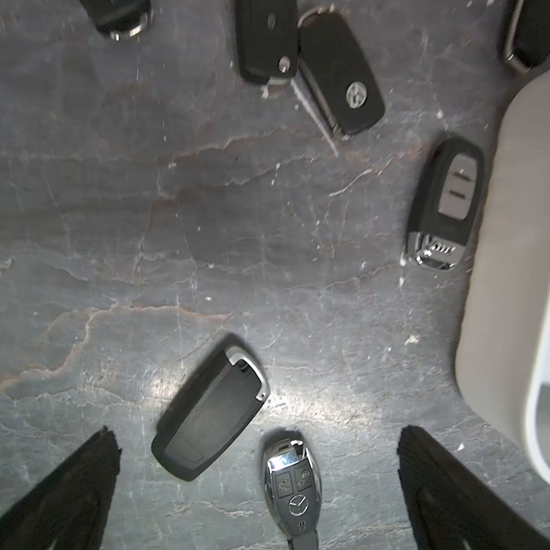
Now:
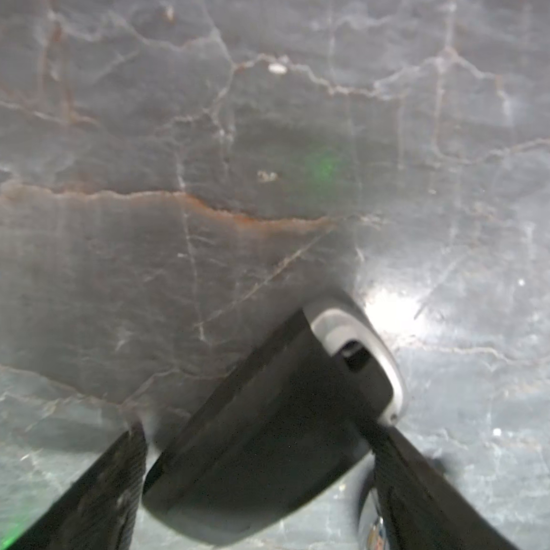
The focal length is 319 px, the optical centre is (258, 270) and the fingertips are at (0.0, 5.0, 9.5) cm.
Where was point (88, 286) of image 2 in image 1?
[137, 344]
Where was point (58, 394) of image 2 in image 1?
[112, 400]
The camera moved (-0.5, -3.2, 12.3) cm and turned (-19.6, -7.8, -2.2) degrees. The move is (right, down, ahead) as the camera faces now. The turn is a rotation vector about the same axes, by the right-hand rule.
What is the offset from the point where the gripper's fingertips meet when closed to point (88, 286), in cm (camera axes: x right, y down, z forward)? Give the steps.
Same point in image 1: (137, 344)
Lens distortion: small
Corrected for the turn = (137, 344) rotated by (19.6, 7.8, 2.2) degrees = (186, 229)
Disparity in x = 186 - 88 = 98 px
Pixels from centre = 186 - 258 = -72 px
Depth = (focal length * move right - pixels from centre * move ahead) / disparity = (319 * (-0.5) - (-72) * 12.3) / 98 = (-159.5 - (-885.6)) / 98 = 726.1 / 98 = 7.4 cm
Right of the camera = (x - centre x) * depth / focal length = (88 - 258) * 7.4 / 319 = -3.9 cm
Down from the camera = (y - centre y) * depth / focal length = (286 - 270) * 7.4 / 319 = 0.4 cm
Offset = (right, down, depth) - fingertips = (-3.9, 0.4, 7.4) - (0.0, 5.0, 9.5) = (-3.9, -4.6, -2.1) cm
Would the fingertips close on that exact spot? no
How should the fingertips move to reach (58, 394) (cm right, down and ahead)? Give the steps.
Same point in image 1: (112, 400)
Lens distortion: small, but non-square pixels can throw off triangulation
Depth by eye ≈ 8.8 cm
Right of the camera ≈ -5.5 cm
Down from the camera ≈ 3.2 cm
Offset = (right, down, depth) - fingertips = (-5.5, 3.2, 8.8) - (0.0, 5.0, 9.5) = (-5.5, -1.8, -0.7) cm
Would the fingertips close on that exact spot? no
